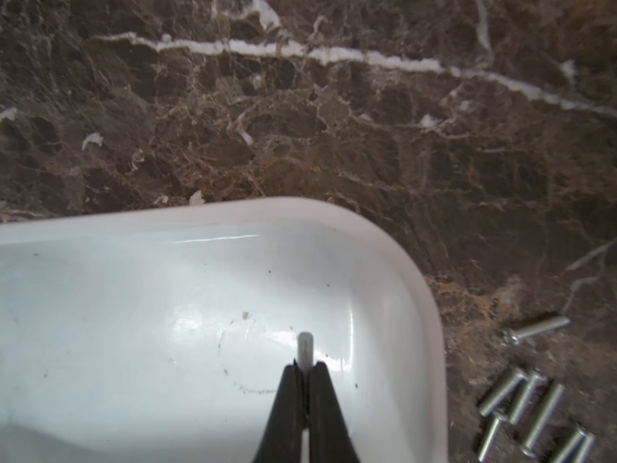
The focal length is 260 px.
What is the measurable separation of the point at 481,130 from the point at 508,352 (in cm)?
11.6

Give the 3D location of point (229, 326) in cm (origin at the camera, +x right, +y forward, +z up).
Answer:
(-4.5, 14.5, -5.0)

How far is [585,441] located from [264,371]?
189 mm

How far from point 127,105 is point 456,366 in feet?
0.734

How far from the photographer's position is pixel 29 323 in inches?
5.61

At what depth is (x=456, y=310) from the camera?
14.8 centimetres

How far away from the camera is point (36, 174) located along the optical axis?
13.5 cm

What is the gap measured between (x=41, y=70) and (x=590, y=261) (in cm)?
30.4

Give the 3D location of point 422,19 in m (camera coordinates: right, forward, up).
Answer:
(0.055, 0.129, 0.097)

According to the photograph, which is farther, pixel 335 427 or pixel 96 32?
pixel 96 32

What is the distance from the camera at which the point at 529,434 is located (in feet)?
0.505

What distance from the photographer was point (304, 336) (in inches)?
3.60

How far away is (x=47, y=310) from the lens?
142 millimetres

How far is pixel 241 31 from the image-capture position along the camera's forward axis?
12.8 cm

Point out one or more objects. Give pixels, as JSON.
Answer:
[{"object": "white storage tray", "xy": [332, 209]}]

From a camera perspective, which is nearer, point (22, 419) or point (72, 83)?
point (72, 83)

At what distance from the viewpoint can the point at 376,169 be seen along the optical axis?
0.453 feet
